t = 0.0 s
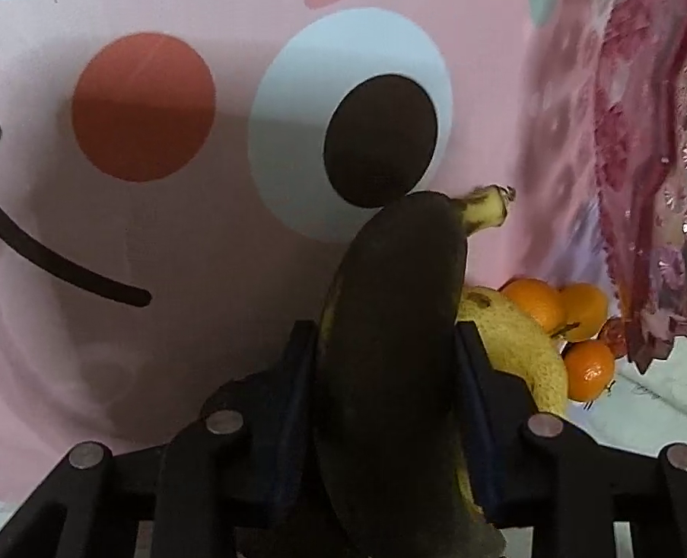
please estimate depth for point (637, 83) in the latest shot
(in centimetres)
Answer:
~10.7 centimetres
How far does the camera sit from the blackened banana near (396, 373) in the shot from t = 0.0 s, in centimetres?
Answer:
~10.6 centimetres
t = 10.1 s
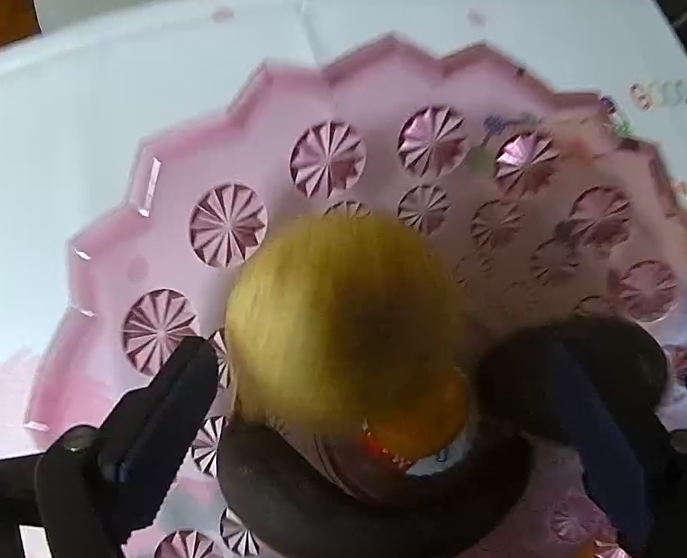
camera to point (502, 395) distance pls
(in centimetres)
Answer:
~17.8 centimetres
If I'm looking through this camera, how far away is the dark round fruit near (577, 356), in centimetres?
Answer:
~9.8 centimetres
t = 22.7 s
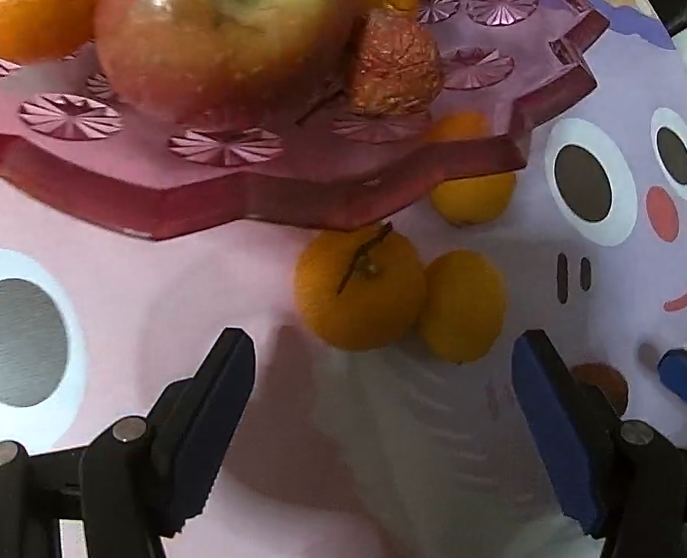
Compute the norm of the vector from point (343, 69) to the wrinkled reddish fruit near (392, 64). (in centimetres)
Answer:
~1.4 centimetres
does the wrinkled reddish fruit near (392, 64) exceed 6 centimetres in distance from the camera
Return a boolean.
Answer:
true
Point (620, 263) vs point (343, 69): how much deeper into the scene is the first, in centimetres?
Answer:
~8.8 centimetres
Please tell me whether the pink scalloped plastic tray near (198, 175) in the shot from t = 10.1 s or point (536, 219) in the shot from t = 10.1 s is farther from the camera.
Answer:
point (536, 219) in the shot from t = 10.1 s
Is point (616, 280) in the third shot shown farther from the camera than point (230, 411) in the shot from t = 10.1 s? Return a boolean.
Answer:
true
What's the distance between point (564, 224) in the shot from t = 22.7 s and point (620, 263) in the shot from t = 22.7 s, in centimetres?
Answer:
~4.1 centimetres
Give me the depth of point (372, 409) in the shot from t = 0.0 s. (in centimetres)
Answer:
~10.4 centimetres
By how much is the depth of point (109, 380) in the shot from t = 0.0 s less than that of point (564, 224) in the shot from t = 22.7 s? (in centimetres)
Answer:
7.4 centimetres
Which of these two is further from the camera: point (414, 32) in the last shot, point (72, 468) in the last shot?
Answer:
point (414, 32) in the last shot
